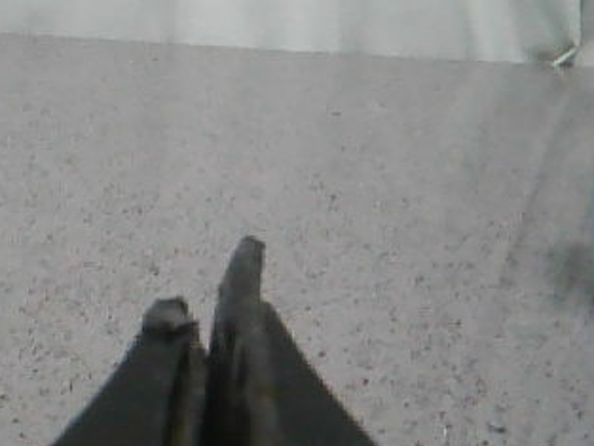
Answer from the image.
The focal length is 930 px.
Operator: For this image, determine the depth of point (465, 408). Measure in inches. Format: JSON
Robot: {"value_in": 12.4}
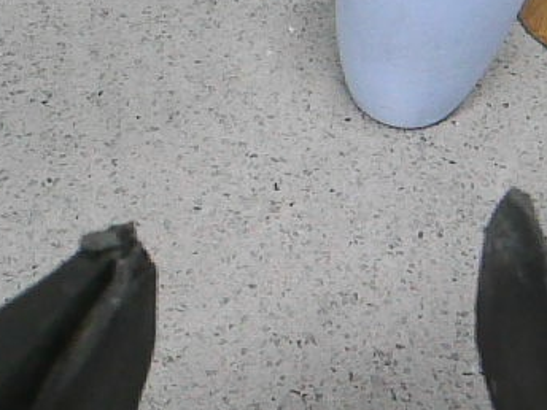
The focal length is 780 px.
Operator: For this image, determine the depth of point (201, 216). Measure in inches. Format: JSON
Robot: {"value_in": 12.6}
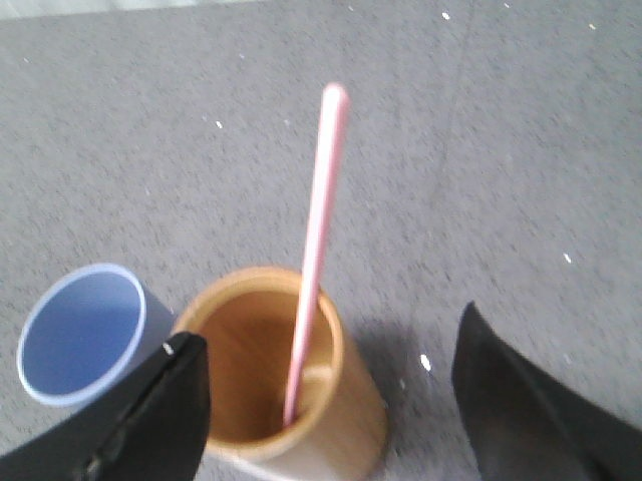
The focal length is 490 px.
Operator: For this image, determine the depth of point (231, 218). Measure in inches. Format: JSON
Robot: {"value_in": 17.2}
